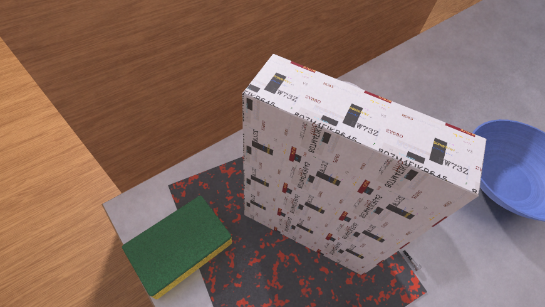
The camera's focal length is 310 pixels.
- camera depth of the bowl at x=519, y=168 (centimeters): 52.4
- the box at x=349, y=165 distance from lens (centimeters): 24.6
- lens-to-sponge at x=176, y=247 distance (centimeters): 38.9
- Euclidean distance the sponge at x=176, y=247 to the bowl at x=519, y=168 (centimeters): 56.1
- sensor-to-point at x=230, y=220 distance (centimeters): 44.3
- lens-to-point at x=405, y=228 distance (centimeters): 27.7
